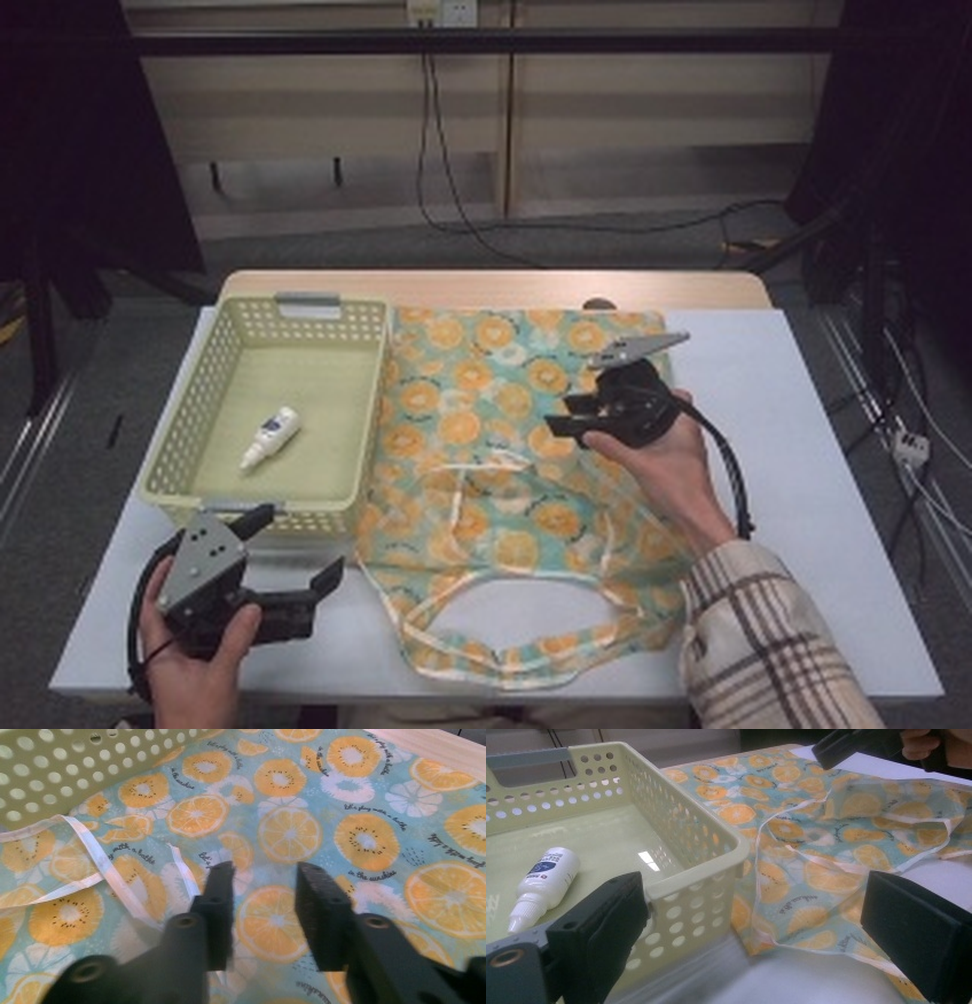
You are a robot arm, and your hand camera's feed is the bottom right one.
**Question:** So how long's the small white bottle @ column 543, row 883? Measure in millimeters. Answer in a sentence.
**Answer:** From one end to the other, the small white bottle @ column 543, row 883 is roughly 81 mm.

**Question:** Of the basket @ column 674, row 844 and the small white bottle @ column 543, row 883, which is a longer way from the camera? Answer in a sentence.
**Answer:** Comparing the basket @ column 674, row 844 with the small white bottle @ column 543, row 883, the object at greater depth is the basket.

